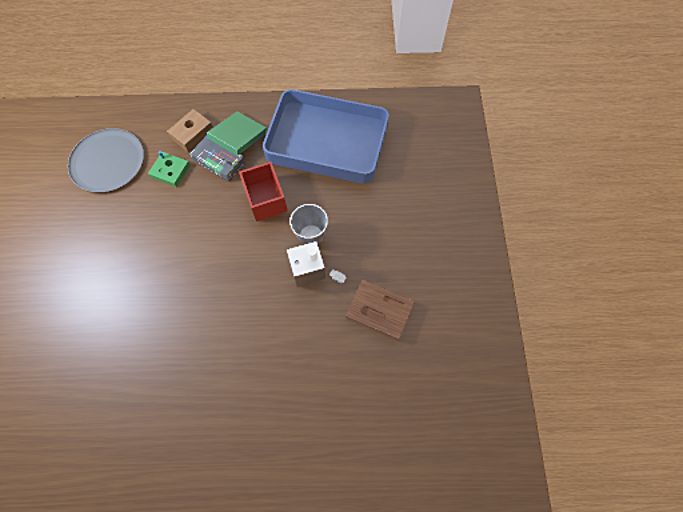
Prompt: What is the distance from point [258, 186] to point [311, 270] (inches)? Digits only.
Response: 10.5

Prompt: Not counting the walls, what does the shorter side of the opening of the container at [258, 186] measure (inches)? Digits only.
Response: 2.5

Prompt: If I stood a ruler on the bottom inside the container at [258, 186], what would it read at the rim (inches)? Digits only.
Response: 2.3

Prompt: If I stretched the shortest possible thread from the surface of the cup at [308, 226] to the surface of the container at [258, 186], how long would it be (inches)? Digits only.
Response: 1.8

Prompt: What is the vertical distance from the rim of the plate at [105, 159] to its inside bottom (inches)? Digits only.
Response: 0.4

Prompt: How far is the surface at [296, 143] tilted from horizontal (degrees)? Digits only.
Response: 0

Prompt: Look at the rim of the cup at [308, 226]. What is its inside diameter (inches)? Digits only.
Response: 2.9

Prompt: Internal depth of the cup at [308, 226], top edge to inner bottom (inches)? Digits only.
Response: 2.8

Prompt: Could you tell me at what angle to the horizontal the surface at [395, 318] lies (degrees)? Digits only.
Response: 0

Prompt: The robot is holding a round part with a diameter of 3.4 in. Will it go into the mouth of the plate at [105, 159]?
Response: yes

